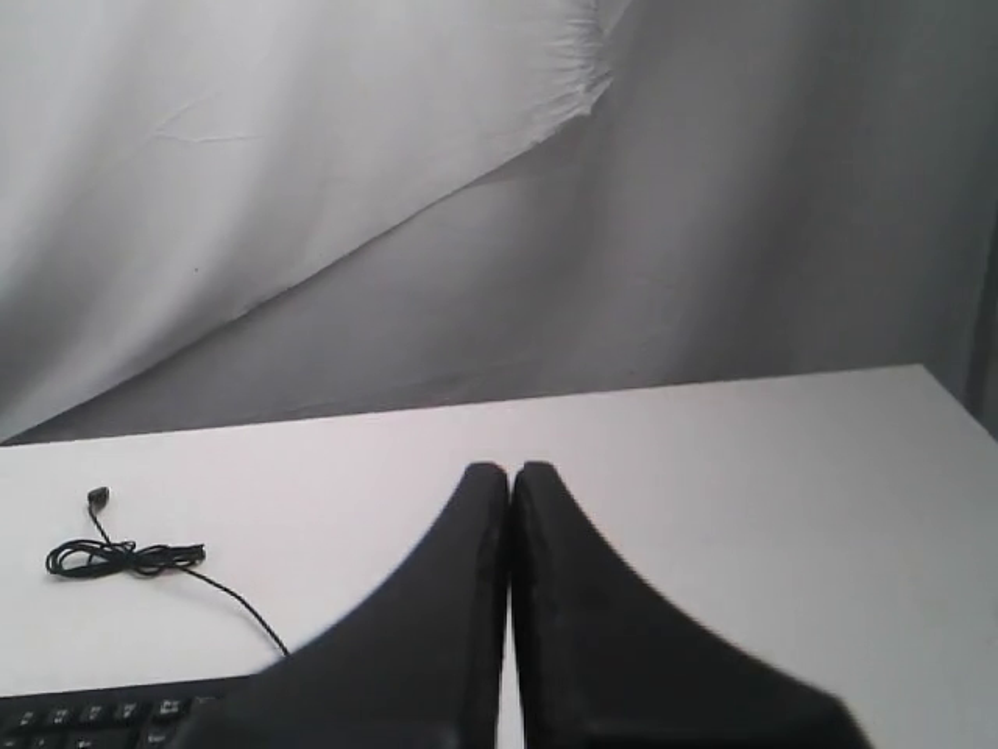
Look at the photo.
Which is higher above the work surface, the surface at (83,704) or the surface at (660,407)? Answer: surface at (83,704)
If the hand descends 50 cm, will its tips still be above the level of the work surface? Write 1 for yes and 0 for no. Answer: 0.
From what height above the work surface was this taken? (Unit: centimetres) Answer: 36.2
